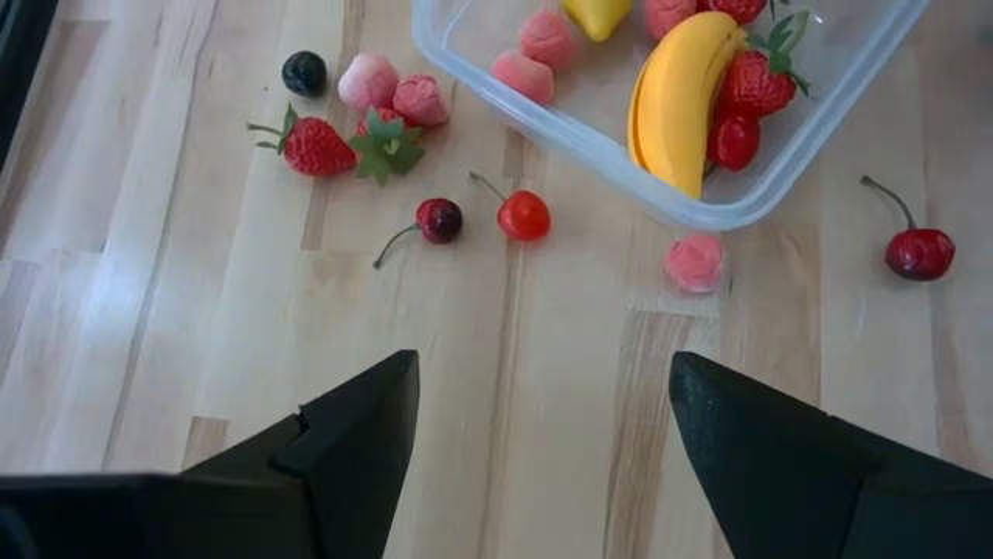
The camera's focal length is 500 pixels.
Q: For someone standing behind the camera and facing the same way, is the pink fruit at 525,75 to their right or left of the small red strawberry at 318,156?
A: right
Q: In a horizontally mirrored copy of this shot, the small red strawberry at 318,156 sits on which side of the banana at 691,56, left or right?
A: right
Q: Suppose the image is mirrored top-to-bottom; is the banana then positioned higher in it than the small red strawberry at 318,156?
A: no
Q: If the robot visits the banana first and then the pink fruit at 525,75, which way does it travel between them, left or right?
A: left
